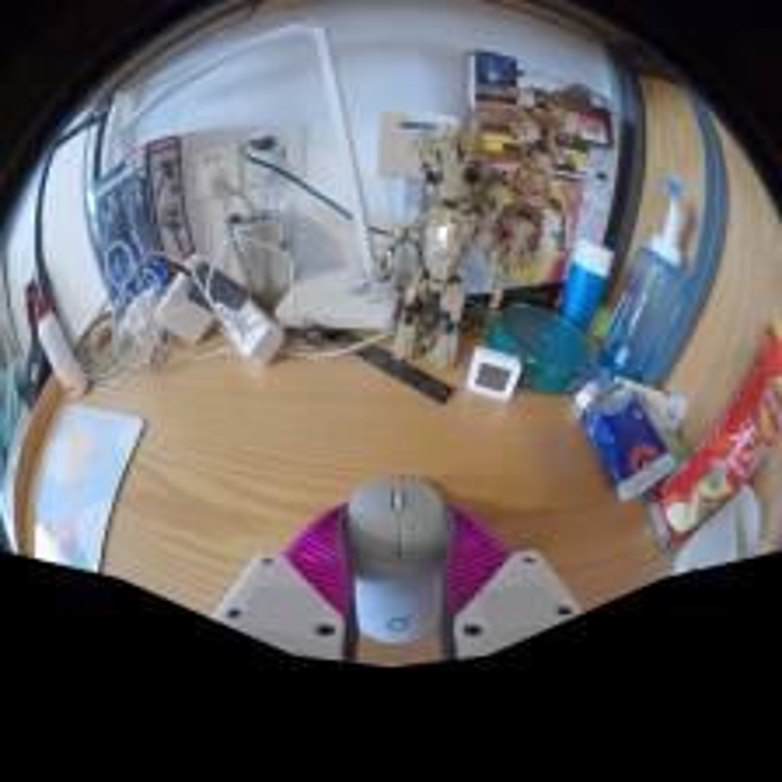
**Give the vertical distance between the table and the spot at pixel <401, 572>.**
Approximately 6.6 cm

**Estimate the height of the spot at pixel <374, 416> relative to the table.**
Approximately 0.0 cm

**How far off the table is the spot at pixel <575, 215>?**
Approximately 15.8 cm

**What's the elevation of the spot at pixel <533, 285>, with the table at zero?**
Approximately 5.0 cm

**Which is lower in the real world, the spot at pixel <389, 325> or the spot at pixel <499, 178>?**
The spot at pixel <389, 325>

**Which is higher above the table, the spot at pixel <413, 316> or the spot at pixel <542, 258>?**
The spot at pixel <542, 258>

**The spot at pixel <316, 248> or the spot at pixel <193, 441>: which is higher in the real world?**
The spot at pixel <316, 248>

